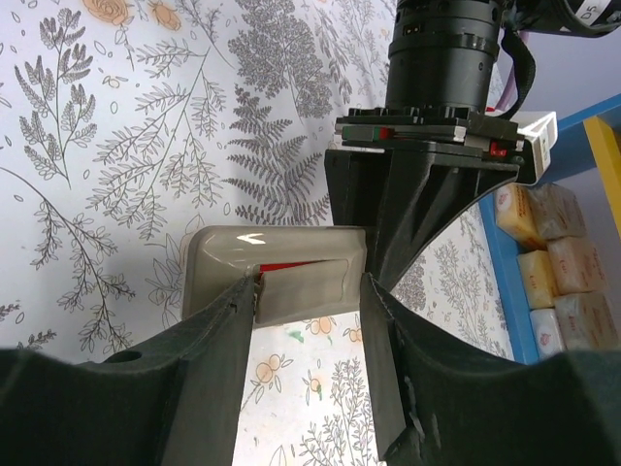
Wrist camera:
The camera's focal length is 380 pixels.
Say how far the remote at (218, 256) is from the red battery at (292, 265). [meters] Digits only.
0.036

I'd like the distance from the camera to point (63, 97). [meters] Digits only.
0.209

Compared with the red battery at (292, 265), is point (458, 346) closer to the camera?
Yes

